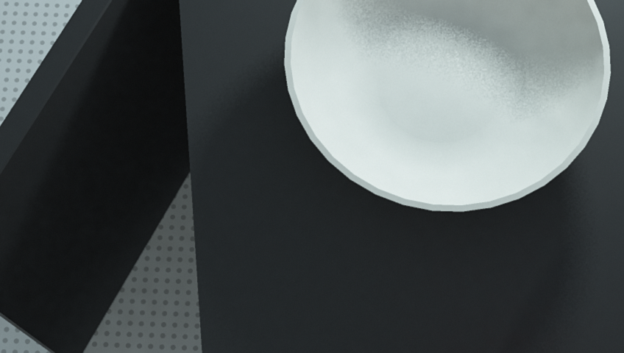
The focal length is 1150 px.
Question: The bowl at (448, 93) — depth (centimetres)? A rough figure will do. Spell it out.
Answer: fifty-eight centimetres

Question: For this image, determine the depth of point (159, 199). Answer in centimetres. A rough figure will do. Spell it out.
Answer: eighty-six centimetres

Question: Estimate how far point (394, 144) lies from the bowl at (448, 93) in the physical scene. Answer in centimetres. A rough figure will do. Spell it out.
Answer: four centimetres

Question: Point (263, 66) and point (163, 187): which of them is farther from the lens?
Answer: point (163, 187)

